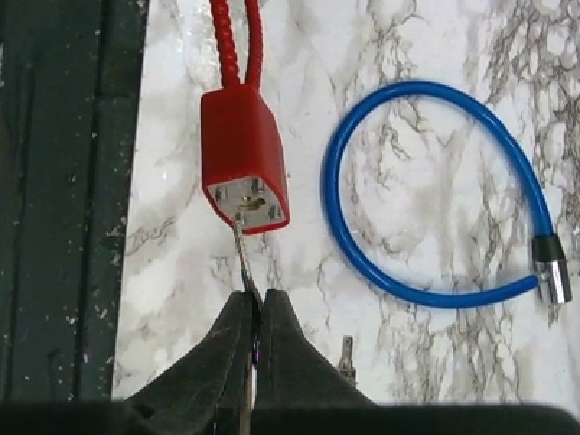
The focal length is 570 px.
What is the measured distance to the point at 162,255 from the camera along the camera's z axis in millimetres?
401

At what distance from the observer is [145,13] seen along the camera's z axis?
410 mm

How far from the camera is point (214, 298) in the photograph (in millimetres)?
413

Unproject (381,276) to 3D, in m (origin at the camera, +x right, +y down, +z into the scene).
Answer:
(0.071, 0.046, 0.443)

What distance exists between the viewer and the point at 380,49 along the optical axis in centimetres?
45.9

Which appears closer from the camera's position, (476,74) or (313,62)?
(313,62)

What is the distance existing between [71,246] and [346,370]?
0.227 metres

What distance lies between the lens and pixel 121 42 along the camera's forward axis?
40.6cm

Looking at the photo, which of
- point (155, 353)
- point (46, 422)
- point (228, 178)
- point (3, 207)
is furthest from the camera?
point (155, 353)

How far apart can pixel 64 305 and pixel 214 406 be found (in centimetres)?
34.1

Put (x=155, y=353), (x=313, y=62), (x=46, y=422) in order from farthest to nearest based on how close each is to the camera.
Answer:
1. (x=313, y=62)
2. (x=155, y=353)
3. (x=46, y=422)

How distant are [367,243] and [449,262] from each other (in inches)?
3.09

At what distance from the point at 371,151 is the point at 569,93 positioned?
211 mm

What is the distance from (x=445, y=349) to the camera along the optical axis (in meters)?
0.475

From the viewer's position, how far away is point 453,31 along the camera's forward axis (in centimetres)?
48.1

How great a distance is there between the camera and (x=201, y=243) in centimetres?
41.0

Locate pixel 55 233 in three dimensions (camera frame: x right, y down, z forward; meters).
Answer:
(-0.159, 0.011, 0.381)

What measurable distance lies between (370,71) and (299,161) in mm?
95

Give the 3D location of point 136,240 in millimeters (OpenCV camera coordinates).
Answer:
(-108, 16, 395)

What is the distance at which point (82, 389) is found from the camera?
0.385 meters

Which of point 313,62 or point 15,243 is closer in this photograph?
point 15,243

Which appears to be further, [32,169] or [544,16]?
[544,16]

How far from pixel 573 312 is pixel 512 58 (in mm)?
238
